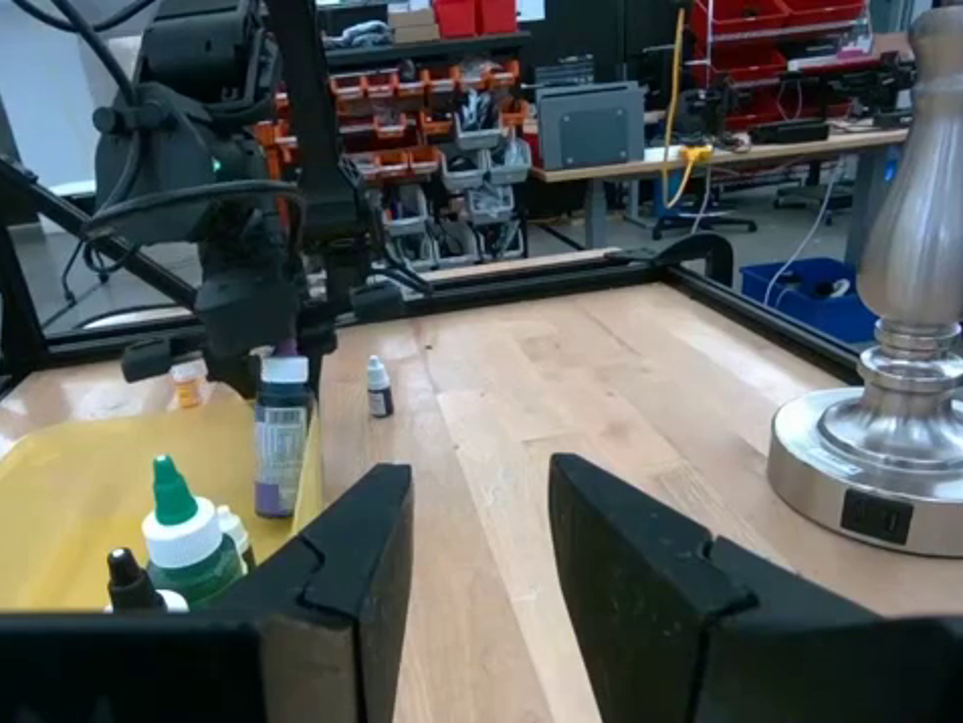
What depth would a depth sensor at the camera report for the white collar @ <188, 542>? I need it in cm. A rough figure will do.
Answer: Roughly 24 cm.
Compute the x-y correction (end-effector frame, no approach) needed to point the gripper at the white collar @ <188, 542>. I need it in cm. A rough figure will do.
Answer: Approximately 10 cm to the left and 9 cm down.
